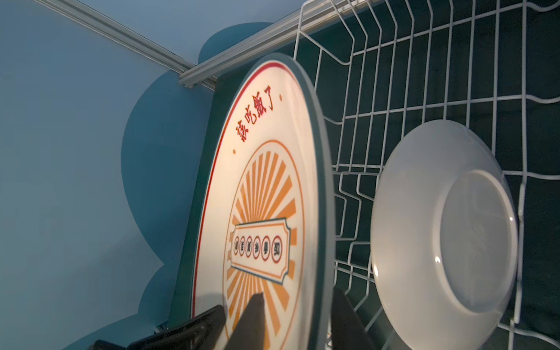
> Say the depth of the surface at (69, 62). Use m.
0.631
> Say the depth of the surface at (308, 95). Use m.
0.102
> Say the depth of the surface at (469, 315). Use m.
0.200
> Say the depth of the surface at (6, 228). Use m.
0.576
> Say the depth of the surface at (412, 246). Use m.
0.189
